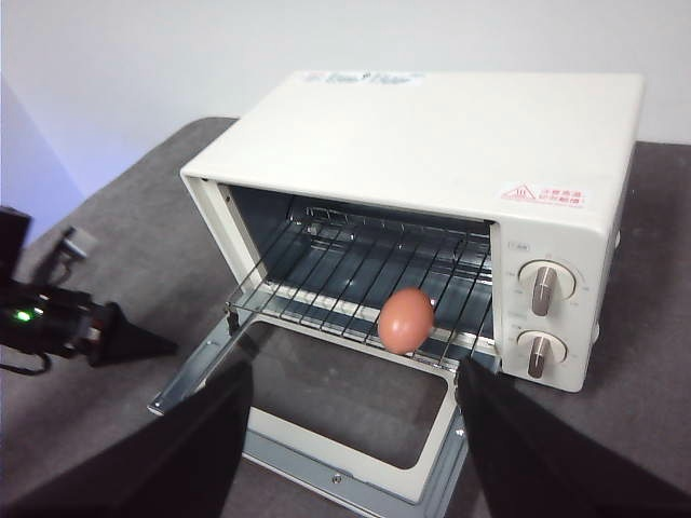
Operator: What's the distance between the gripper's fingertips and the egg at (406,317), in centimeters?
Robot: 27.9cm
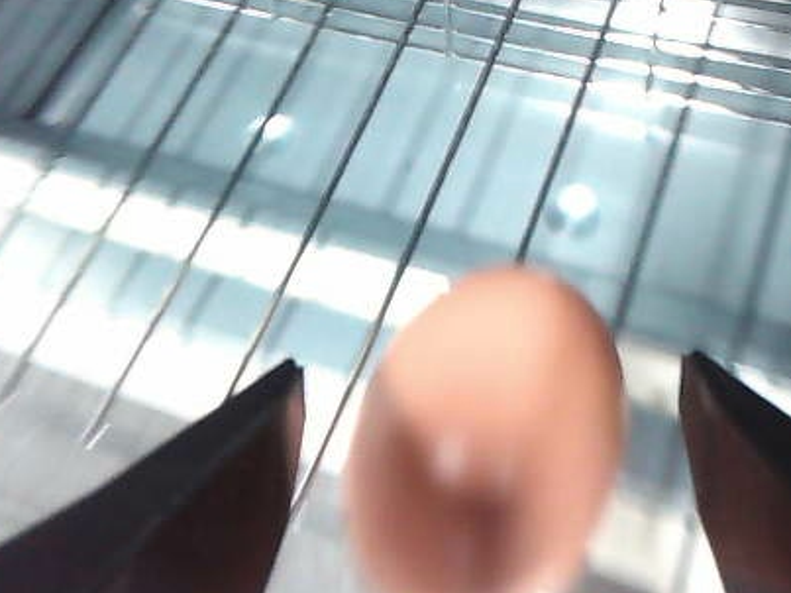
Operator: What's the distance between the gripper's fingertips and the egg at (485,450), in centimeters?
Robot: 1.3cm
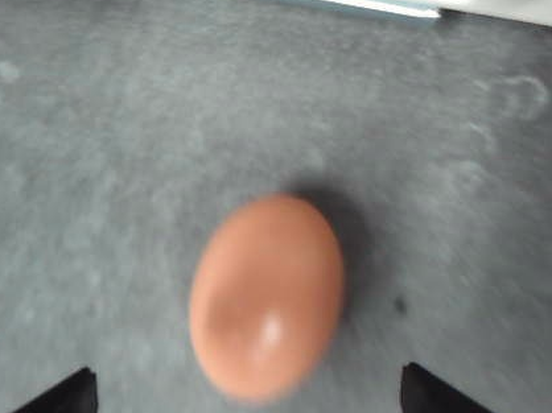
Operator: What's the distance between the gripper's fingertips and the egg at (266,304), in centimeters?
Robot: 4.1cm
